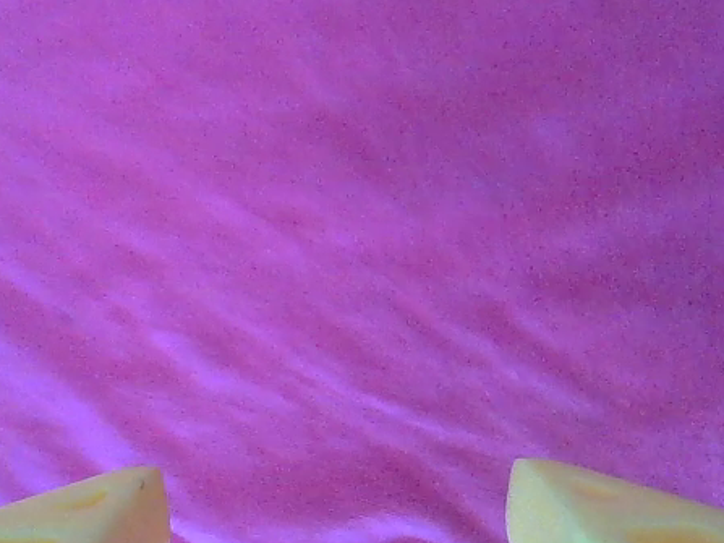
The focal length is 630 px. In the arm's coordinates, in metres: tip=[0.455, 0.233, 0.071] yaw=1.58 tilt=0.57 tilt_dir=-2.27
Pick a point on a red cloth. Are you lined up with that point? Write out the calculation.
Red cloth: pixel (334, 192)
Where the gripper would land: (436, 396)
Error right in the image ≈ -0.023 m
Error up in the image ≈ 0.044 m
Image right, in the arm's axes = (cos(yaw), sin(yaw)) = (cos(1.58), sin(1.58)) = (-0.009, 1.000)
Image up, in the arm's axes = (-sin(yaw), cos(yaw)) = (-1.000, -0.009)
Move = error right × image right + error up × image up = -0.023 × (-0.009, 1.000) + 0.044 × (-1.000, -0.009) = (-0.044, -0.023) m
Goal = tip + move = (0.455, 0.233) + (-0.044, -0.023) = (0.411, 0.210) m
Distance to move = √((-0.044)² + (-0.023)²) = 0.050 m
Lined up (within 0.02 m)? 0.050 ≥ 0.02, so no
